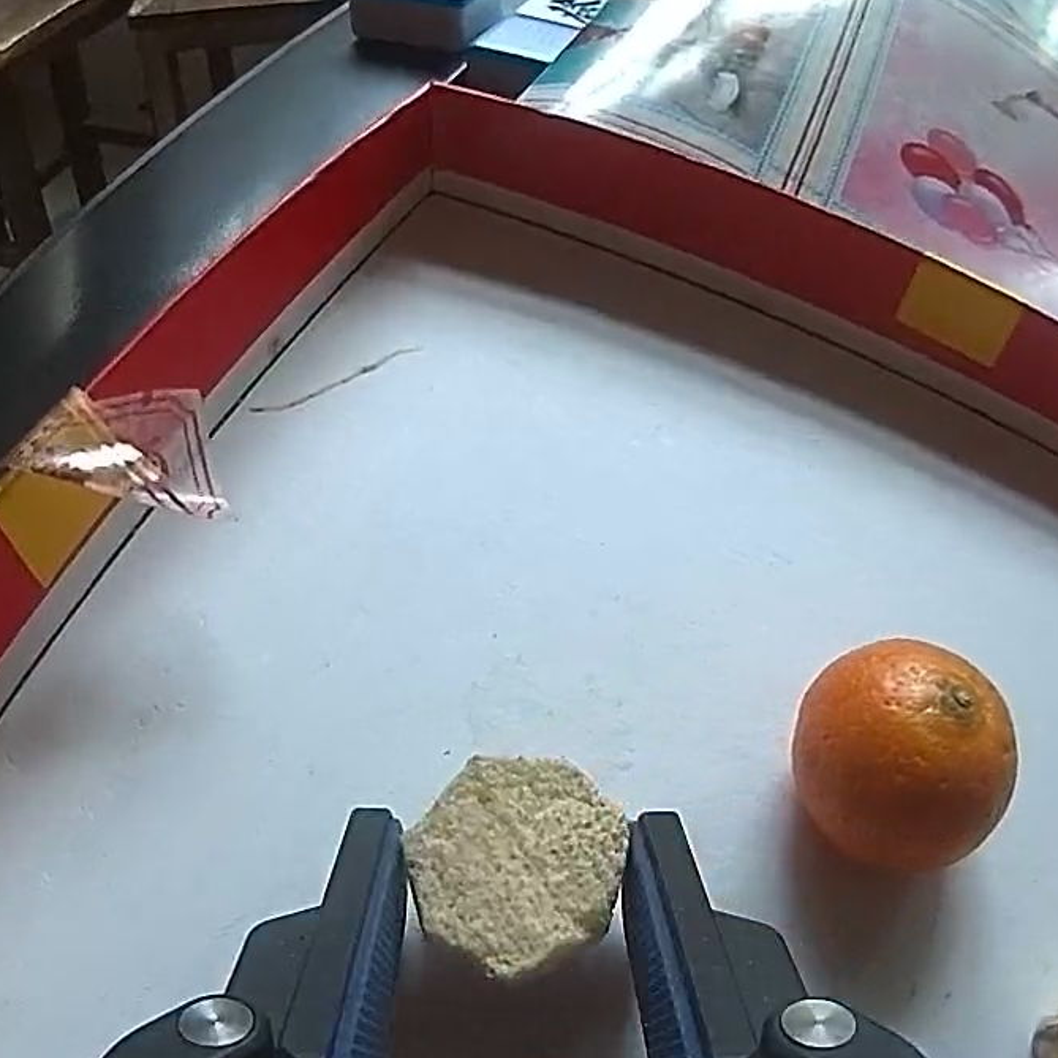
Considering only horizontal position, should the small orange seen at [903, 739] be moved right or left to be centred in the frame? Answer in JSON.
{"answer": "left"}
Would the gripper, opening to 1 centimeter, be too small for the beige chunk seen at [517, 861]? Answer in JSON.
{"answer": true}
The small orange seen at [903, 739] stays where it is. Does the beige chunk need to be moved left or right to reach it? Answer in JSON.
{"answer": "right"}
